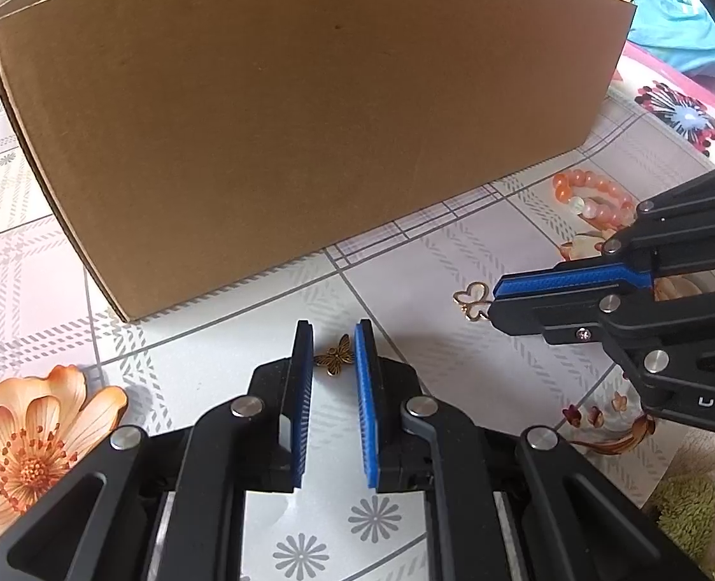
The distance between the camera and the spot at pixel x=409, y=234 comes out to 6.7 in.
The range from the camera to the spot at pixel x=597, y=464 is 4.5 in.
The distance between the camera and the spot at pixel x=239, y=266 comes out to 5.5 in.
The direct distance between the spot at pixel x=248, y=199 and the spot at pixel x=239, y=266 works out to 1.3 in.
